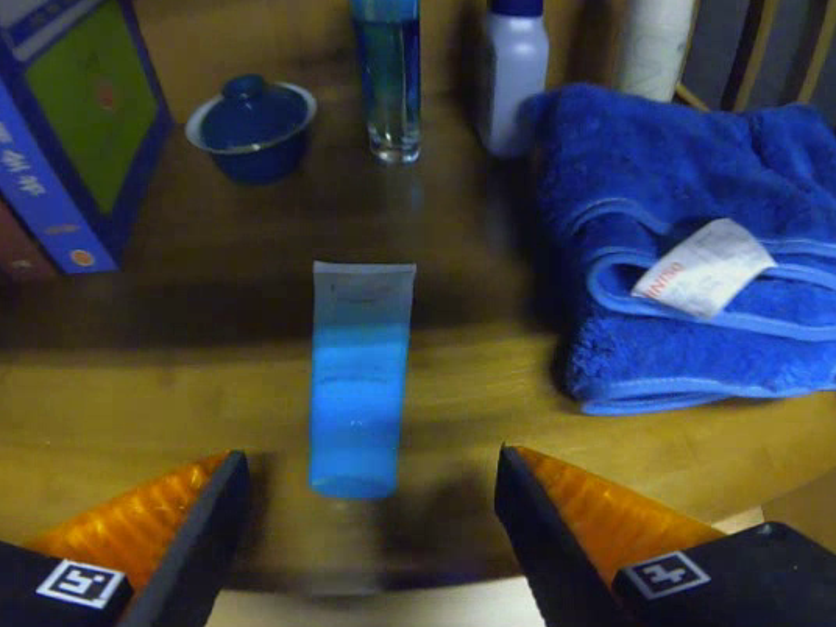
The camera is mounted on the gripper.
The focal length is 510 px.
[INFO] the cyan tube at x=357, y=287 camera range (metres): 0.239
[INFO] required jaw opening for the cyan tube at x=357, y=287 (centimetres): 3.6
